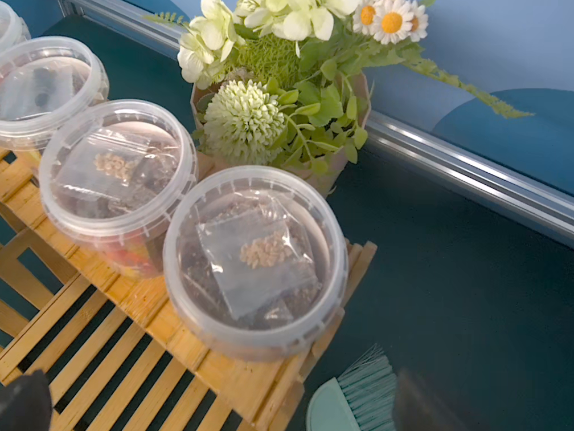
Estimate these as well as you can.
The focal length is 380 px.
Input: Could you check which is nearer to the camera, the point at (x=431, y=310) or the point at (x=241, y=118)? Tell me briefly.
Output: Looks like the point at (x=241, y=118).
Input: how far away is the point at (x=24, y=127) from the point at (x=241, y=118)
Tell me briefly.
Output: Looks like 146 mm.
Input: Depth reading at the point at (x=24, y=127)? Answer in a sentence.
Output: The point at (x=24, y=127) sits about 163 mm away.
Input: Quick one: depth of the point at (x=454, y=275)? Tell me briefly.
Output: 536 mm.
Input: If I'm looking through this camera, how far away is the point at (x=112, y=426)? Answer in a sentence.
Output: That's 397 mm.
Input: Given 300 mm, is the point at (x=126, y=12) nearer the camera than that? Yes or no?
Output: No.
